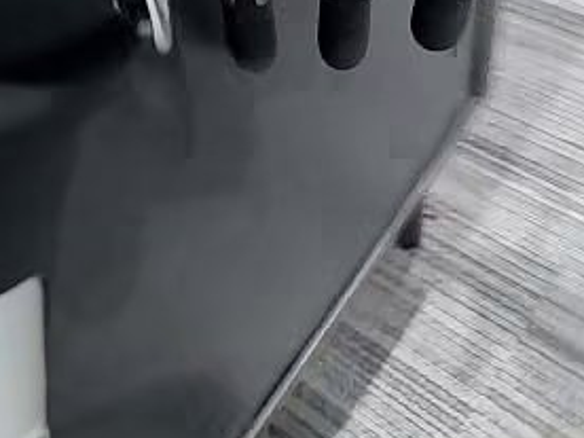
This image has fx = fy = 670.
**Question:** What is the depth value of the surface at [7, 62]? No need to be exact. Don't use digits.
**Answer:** sixty millimetres

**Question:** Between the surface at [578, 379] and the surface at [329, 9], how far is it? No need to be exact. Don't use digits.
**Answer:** five hundred twenty millimetres

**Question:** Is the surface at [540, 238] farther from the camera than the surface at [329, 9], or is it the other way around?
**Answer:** the surface at [540, 238]

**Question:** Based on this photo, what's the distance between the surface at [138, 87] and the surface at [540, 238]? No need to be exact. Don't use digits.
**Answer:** five hundred forty-one millimetres

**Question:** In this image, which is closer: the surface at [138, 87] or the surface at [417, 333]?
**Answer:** the surface at [138, 87]

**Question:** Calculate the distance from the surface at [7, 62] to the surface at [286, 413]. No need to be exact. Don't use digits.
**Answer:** five hundred ninety-eight millimetres

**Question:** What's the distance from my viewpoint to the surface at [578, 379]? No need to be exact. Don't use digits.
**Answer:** five hundred eighty-one millimetres

